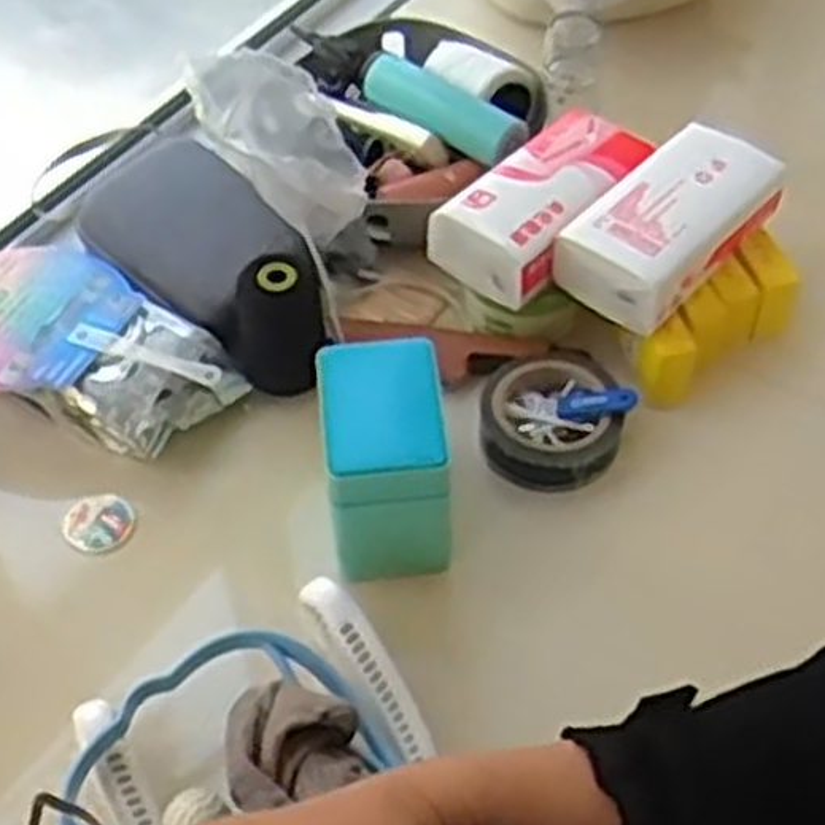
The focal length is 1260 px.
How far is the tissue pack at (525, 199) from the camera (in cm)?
97.0
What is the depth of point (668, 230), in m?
0.903
